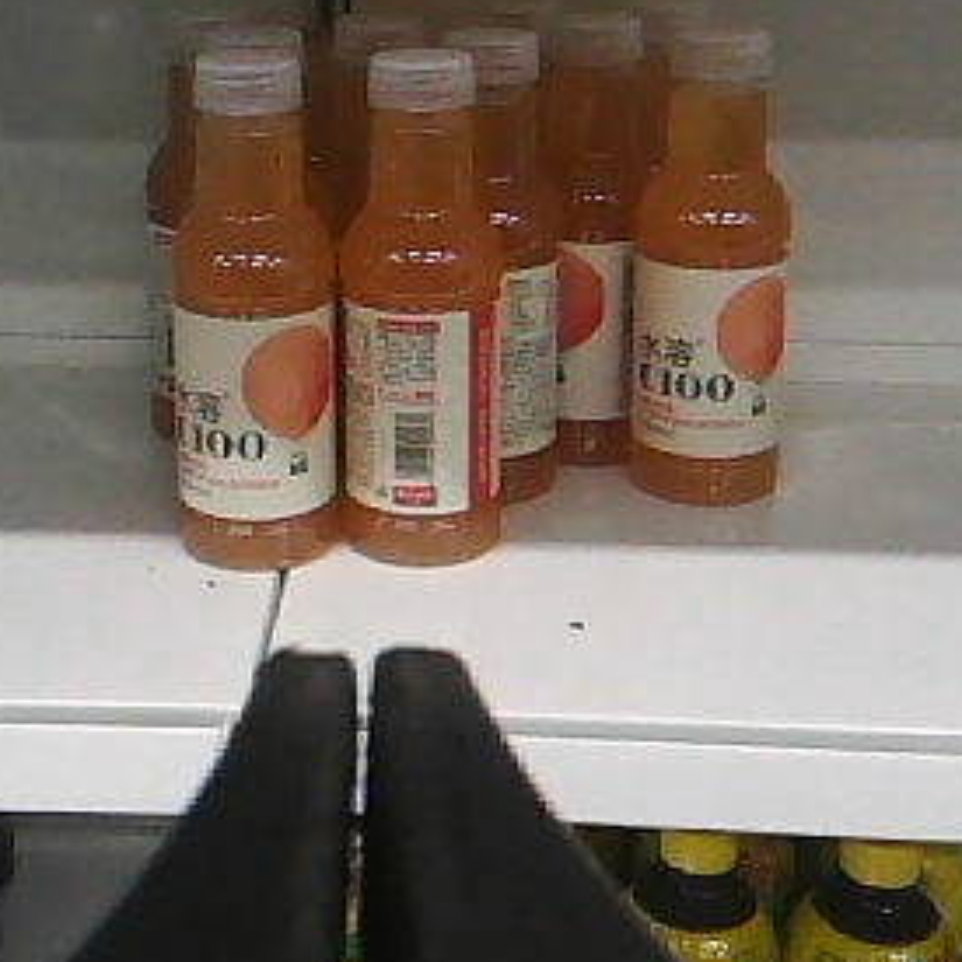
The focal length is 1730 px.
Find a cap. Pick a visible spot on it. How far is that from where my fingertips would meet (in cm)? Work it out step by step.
Where the fingertips would meet: at (360, 779), depth: about 12.0 cm
Cap: at (411, 82), depth: about 63.0 cm
Forward = object depth - fingertip depth = 63.0 - 12.0 = 51.0 cm
Right of the fingertips: about 1.9 cm
Down from the fingertips: about -12.7 cm
Straight-line distance = sqrt(forward^2 + right^2 + down^2) = sqrt(51.0^2 + 1.9^2 + (-12.7)^2) = 52.6 cm
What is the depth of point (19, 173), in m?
0.88
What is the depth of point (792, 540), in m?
0.70
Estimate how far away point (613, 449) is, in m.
0.77
